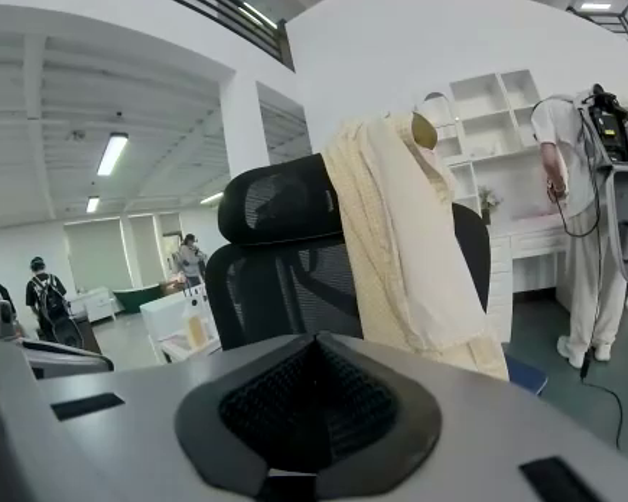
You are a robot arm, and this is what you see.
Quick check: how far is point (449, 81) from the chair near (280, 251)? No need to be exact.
1.9 m
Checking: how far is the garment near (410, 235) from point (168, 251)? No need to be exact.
6.5 m
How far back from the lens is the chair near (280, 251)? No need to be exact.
0.4 m
